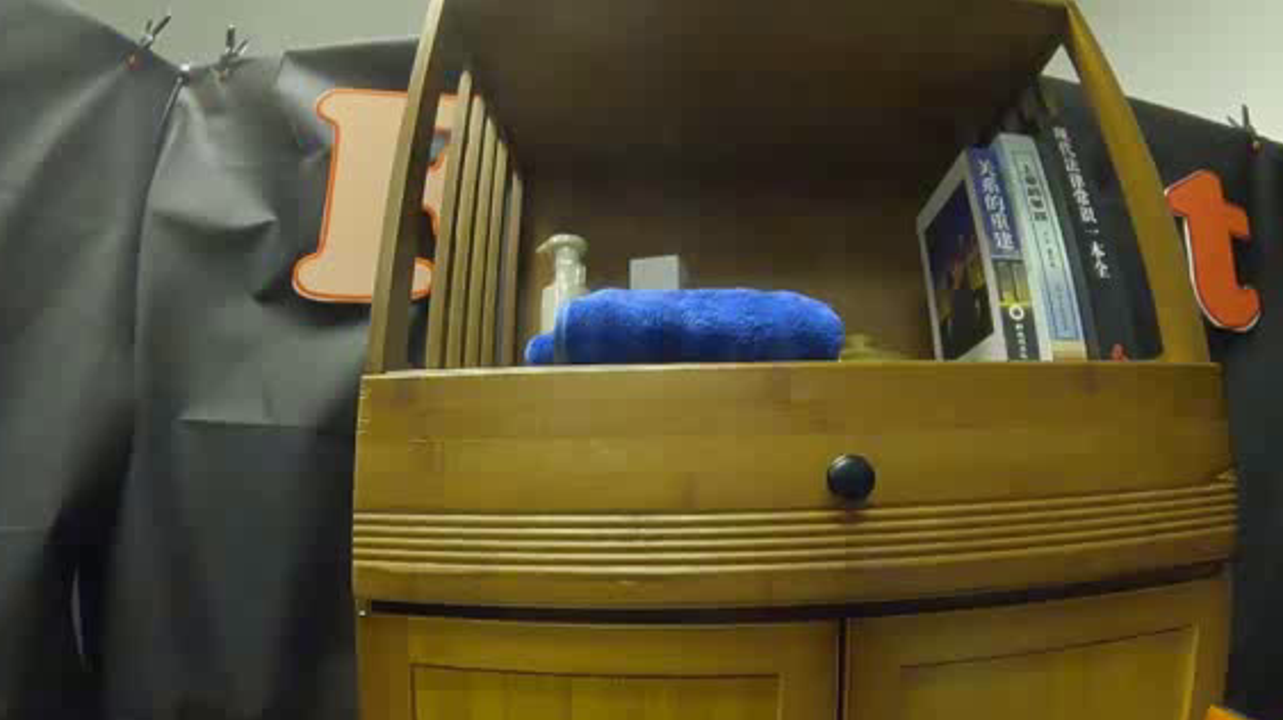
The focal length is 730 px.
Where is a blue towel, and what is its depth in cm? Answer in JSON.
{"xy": [691, 326], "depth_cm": 41.5}
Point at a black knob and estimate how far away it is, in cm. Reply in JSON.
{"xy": [851, 477], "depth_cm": 35.0}
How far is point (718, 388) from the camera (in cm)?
38.2
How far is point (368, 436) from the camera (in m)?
0.400
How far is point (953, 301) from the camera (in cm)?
60.3
